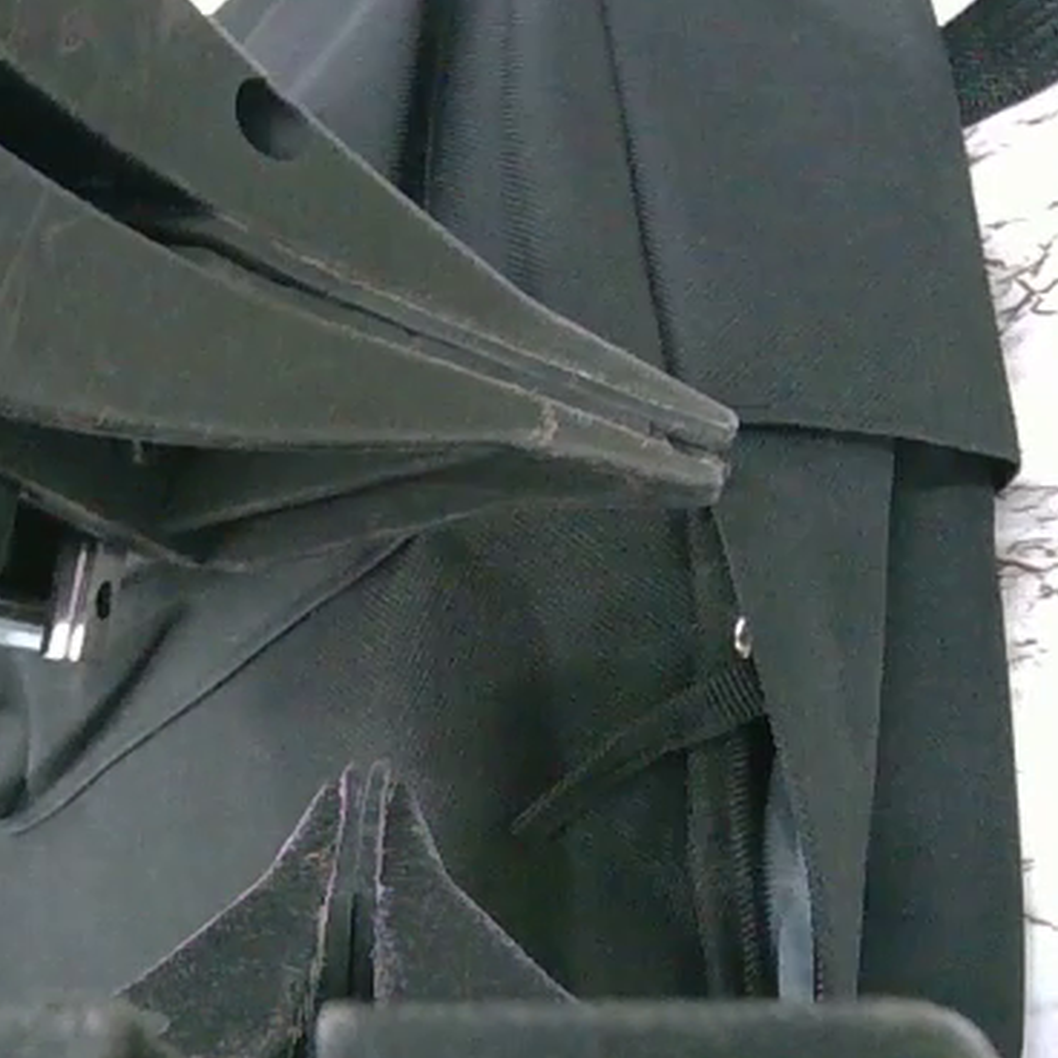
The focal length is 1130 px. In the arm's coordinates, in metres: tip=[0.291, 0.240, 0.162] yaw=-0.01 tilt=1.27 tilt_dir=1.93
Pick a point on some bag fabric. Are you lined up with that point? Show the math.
Bag fabric: at (711, 162)
Going straight down, the gripper lands at: (686, 834)
Gap right in the image ≈ 0.015 m
Gap up in the image ≈ 0.123 m
Image right, in the arm's axes = (cos(yaw), sin(yaw)) = (cos(-0.01), sin(-0.01)) = (1.000, -0.010)
Image up, in the arm's axes = (-sin(yaw), cos(yaw)) = (0.010, 1.000)
Move = gap right × image right + gap up × image up = 0.015 × (1.000, -0.010) + 0.123 × (0.010, 1.000) = (0.016, 0.123) m
Goal = tip + move = (0.291, 0.240) + (0.016, 0.123) = (0.307, 0.363) m
Length of the move = √(0.016² + 0.123²) = 0.124 m
Lined up (within 0.02 m)? 0.124 ≥ 0.02, so no
